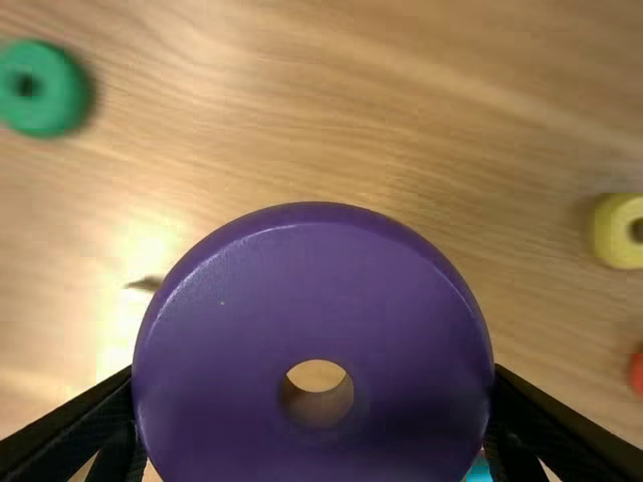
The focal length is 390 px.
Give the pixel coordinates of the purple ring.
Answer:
(242, 302)

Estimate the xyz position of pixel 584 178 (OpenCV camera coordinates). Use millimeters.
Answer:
(174, -42, 250)

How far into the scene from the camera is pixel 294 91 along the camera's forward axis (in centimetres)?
24.4

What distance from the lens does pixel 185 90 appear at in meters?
0.244

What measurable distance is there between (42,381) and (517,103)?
0.359 metres

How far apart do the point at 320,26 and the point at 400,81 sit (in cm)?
6.0

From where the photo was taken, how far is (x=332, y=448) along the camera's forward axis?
0.265ft

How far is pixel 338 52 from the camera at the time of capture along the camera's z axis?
24.3 cm

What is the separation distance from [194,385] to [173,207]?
19.1 cm

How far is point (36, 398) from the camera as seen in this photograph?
25.7cm

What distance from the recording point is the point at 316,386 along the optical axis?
0.848ft

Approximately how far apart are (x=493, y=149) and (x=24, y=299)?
0.320 meters

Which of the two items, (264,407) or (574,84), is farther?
(574,84)

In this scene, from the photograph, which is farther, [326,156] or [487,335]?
[326,156]

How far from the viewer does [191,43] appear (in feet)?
0.792

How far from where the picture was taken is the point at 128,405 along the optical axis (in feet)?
0.254

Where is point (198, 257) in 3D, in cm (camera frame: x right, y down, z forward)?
(-2.3, 0.3, 7.6)
